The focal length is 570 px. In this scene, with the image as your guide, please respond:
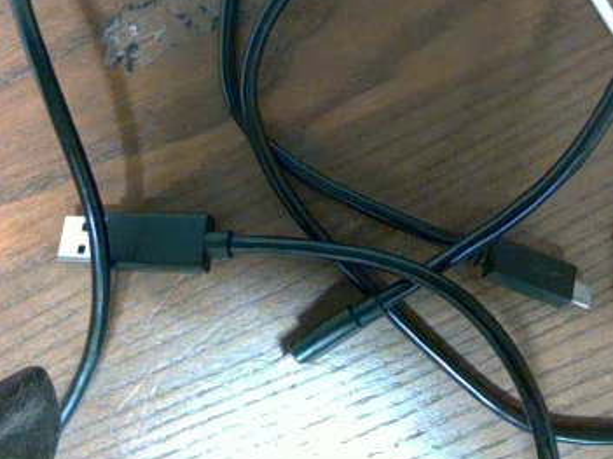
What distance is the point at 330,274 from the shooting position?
0.485 feet

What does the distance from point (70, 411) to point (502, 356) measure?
0.11 metres

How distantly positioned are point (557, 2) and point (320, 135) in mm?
69

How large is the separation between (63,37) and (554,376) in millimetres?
157

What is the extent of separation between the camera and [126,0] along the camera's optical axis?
153 millimetres

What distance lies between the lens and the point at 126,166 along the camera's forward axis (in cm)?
15.3

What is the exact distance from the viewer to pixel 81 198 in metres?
0.15

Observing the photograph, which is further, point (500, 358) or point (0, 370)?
point (0, 370)

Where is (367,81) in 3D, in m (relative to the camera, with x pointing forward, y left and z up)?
(0.146, -0.016, 0.038)

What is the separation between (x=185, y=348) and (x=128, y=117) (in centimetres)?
6.3

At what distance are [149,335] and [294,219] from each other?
0.05 m

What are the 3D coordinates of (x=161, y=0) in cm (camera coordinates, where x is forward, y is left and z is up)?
(15.2, 3.9, 6.1)

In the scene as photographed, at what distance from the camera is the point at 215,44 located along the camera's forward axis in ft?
0.49

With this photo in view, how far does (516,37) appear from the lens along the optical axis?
0.14 m

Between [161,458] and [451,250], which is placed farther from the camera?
[161,458]

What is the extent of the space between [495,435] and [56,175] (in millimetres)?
135

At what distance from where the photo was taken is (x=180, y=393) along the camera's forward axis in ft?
0.50

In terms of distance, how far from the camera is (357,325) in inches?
5.59

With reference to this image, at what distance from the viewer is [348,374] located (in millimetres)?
148

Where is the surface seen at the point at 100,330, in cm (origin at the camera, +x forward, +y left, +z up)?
(15.0, 5.4, -2.7)

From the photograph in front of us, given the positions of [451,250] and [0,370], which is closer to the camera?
[451,250]
